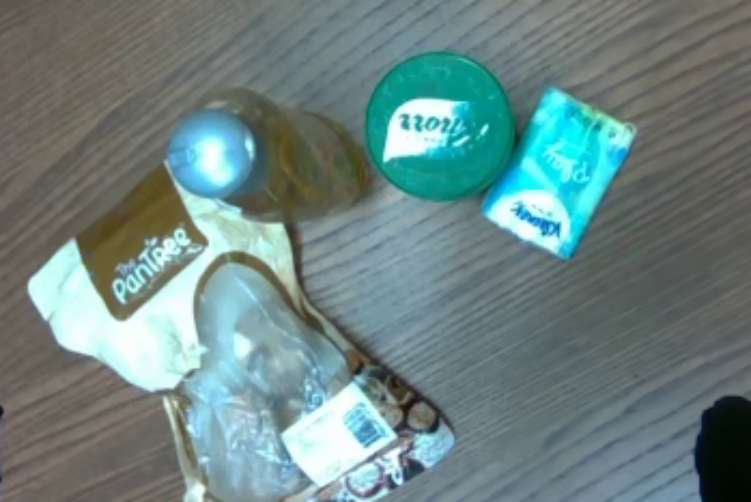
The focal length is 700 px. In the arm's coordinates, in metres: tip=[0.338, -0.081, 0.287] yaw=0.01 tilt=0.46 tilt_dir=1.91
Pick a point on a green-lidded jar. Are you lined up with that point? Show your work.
Green-lidded jar: pixel (442, 126)
Going straight down, the gripper lands at: (452, 240)
Error right in the image: about -0.001 m
Error up in the image: about 0.056 m
Image right, in the arm's axes = (cos(yaw), sin(yaw)) = (cos(0.01), sin(0.01)) = (1.000, 0.010)
Image up, in the arm's axes = (-sin(yaw), cos(yaw)) = (-0.010, 1.000)
Move = error right * image right + error up * image up = -0.001 * (1.000, 0.010) + 0.056 * (-0.010, 1.000) = (-0.002, 0.056) m
Goal = tip + move = (0.338, -0.081) + (-0.002, 0.056) = (0.336, -0.025) m
Length of the move = sqrt((-0.002)^2 + 0.056^2) = 0.056 m
Lined up (within 0.02 m)? 0.056 >= 0.02, so no
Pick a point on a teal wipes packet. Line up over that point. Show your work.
Teal wipes packet: pixel (541, 201)
Going straight down, the gripper lands at: (452, 240)
Error right in the image: about 0.045 m
Error up in the image: about 0.023 m
Image right, in the arm's axes = (cos(yaw), sin(yaw)) = (cos(0.01), sin(0.01)) = (1.000, 0.010)
Image up, in the arm's axes = (-sin(yaw), cos(yaw)) = (-0.010, 1.000)
Move = error right * image right + error up * image up = 0.045 * (1.000, 0.010) + 0.023 * (-0.010, 1.000) = (0.045, 0.023) m
Goal = tip + move = (0.338, -0.081) + (0.045, 0.023) = (0.383, -0.058) m
Length of the move = sqrt(0.045^2 + 0.023^2) = 0.051 m
Lined up already (within 0.02 m)? 0.051 >= 0.02, so no
